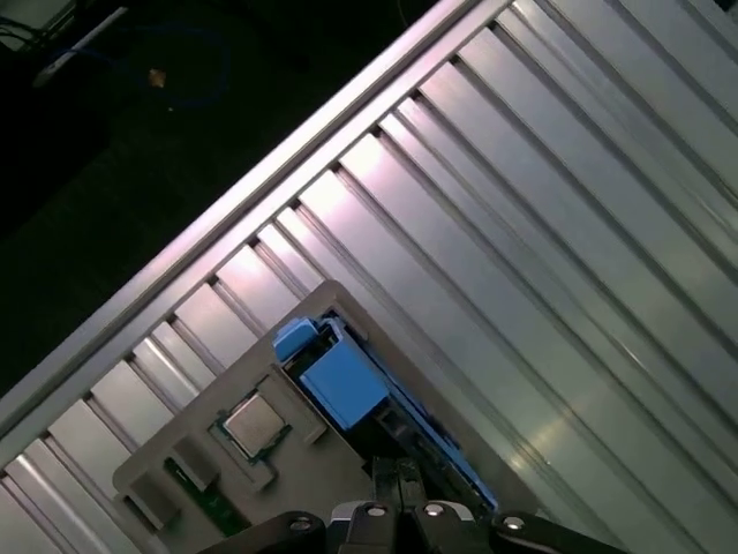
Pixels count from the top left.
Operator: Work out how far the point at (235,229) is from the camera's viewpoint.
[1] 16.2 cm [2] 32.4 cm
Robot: [2]
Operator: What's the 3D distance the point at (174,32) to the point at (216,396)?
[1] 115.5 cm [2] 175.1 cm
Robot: [1]
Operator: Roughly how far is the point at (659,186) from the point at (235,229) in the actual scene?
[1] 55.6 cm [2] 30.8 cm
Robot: [2]
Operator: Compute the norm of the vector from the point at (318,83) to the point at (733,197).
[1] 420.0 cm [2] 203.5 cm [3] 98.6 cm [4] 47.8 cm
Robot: [3]
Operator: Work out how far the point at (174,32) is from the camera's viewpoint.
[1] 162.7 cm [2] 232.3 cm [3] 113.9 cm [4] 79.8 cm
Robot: [3]
